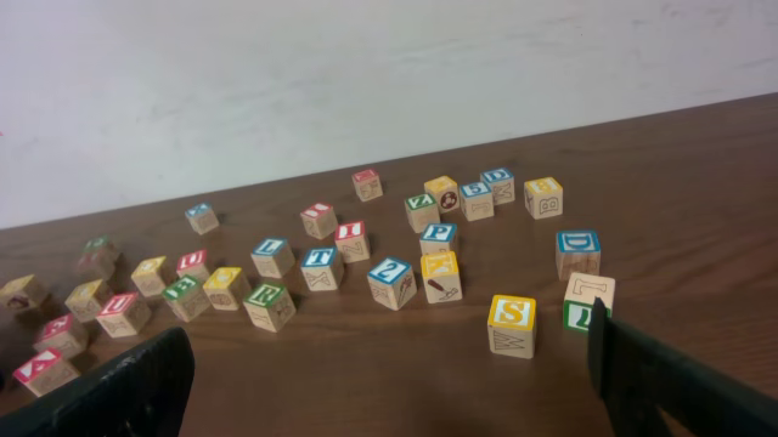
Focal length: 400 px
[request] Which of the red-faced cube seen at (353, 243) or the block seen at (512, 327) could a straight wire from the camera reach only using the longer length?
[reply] the red-faced cube
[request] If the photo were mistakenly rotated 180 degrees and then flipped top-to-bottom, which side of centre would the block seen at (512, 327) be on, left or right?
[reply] left
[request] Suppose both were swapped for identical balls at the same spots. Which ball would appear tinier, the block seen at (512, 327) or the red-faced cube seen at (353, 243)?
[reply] the red-faced cube
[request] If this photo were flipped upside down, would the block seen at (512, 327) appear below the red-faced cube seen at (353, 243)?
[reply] no
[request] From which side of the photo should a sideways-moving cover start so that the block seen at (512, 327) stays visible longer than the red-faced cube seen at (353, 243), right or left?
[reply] left
